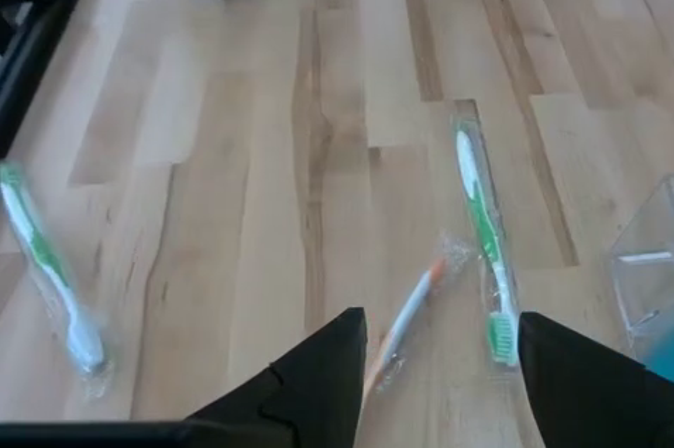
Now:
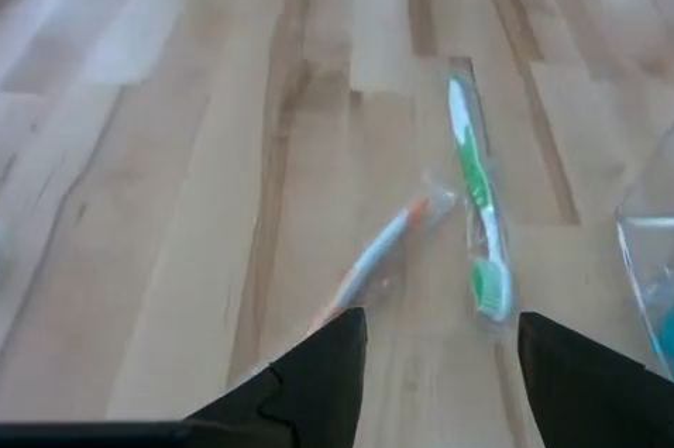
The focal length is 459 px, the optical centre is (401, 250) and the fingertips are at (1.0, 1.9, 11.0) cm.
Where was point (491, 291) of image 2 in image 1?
[504, 343]
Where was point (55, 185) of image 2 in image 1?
[138, 273]
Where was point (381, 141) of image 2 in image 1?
[401, 199]
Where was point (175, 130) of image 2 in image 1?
[224, 205]
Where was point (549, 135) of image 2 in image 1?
[549, 176]
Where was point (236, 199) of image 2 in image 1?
[285, 270]
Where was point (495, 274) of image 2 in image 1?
[507, 326]
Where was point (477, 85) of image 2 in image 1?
[482, 129]
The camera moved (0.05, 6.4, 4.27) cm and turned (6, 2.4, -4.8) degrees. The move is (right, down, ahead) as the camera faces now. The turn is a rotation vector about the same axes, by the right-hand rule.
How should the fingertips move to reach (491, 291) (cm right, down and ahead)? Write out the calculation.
In image 1: (504, 343)
Lens distortion: small
Corrected for the turn = (504, 343) rotated by (-6, -2.4, 4.8) degrees = (476, 401)
Disparity in y = 401 − 291 = 110 px
Pixels from centre = 401 − 250 = 151 px
Depth = (focal length × move down − pixels from centre × move ahead) ÷ disparity = (459 × 6.4 − 151 × 4.27) ÷ 110 = (2937.6 − 644.77) ÷ 110 = 2292.83 ÷ 110 = 20.8 cm
Right of the camera = (x − centre x) × depth ÷ focal length = (491 − 401) × 20.8 ÷ 459 = 4.1 cm
Down from the camera = (y − centre y) × depth ÷ focal length = (291 − 250) × 20.8 ÷ 459 = 1.9 cm
Offset = (right, down, depth) − fingertips = (4.1, 1.9, 20.8) − (1.0, 1.9, 11.0) = (3.1, 0.0, 9.8) cm
Between the fingers? no
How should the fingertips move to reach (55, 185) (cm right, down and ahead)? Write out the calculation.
In image 1: (138, 273)
Lens distortion: small
Corrected for the turn = (138, 273) rotated by (-6, -2.4, 4.8) degrees = (106, 299)
Disparity in y = 299 − 185 = 114 px
Pixels from centre = 299 − 250 = 49 px
Depth = (focal length × move down − pixels from centre × move ahead) ÷ disparity = (459 × 6.4 − 49 × 4.27) ÷ 114 = (2937.6 − 209.23) ÷ 114 = 2728.37 ÷ 114 = 23.9 cm
Right of the camera ≈ -18.3 cm
Down from the camera ≈ -3.4 cm
Offset = (right, down, depth) − fingertips = (-18.3, -3.4, 23.9) − (1.0, 1.9, 11.0) = (-19.3, -5.3, 12.9) cm
Between the fingers? no
